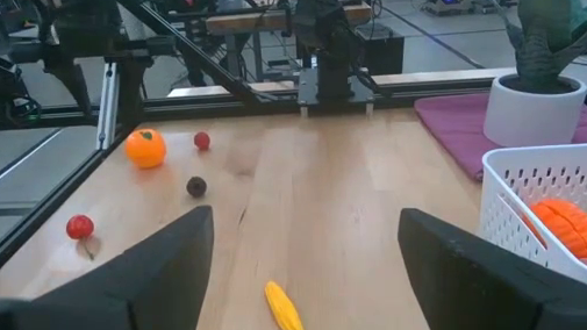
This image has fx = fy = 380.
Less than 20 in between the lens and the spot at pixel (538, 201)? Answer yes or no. yes
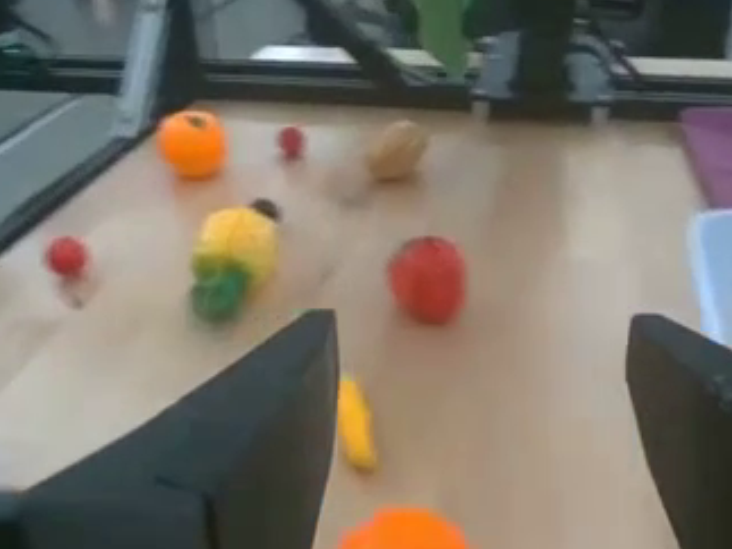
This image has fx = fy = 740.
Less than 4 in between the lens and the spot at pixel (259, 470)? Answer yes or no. yes
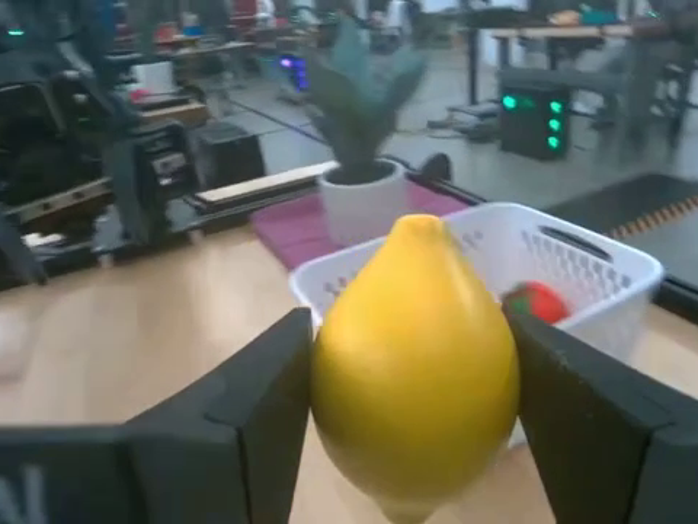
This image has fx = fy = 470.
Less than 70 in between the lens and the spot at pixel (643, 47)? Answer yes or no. no
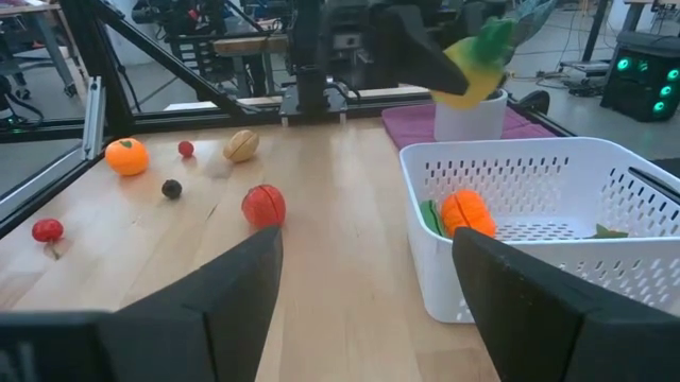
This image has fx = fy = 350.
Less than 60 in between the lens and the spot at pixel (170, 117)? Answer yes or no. yes
